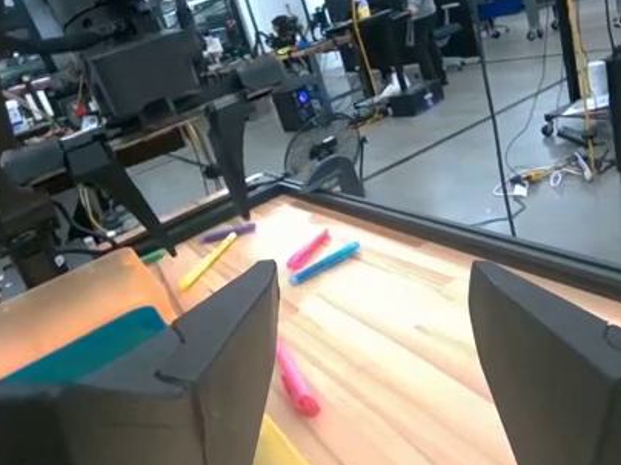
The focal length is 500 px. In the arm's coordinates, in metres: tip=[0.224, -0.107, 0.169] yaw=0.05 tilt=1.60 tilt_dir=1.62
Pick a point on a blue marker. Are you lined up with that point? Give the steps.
Blue marker: at (351, 249)
Where the gripper would land if it went straight down: below the image
Gap right in the image ≈ -0.039 m
Gap up in the image ≈ 0.404 m
Image right, in the arm's axes = (cos(yaw), sin(yaw)) = (cos(0.05), sin(0.05)) = (0.999, 0.050)
Image up, in the arm's axes = (-sin(yaw), cos(yaw)) = (-0.050, 0.999)
Move = gap right * image right + gap up * image up = -0.039 * (0.999, 0.050) + 0.404 * (-0.050, 0.999) = (-0.059, 0.402) m
New position = tip + move = (0.224, -0.107) + (-0.059, 0.402) = (0.165, 0.295) m
Length of the move = sqrt((-0.059)^2 + 0.402^2) = 0.406 m
Lined up (within 0.02 m)? 0.406 >= 0.02, so no
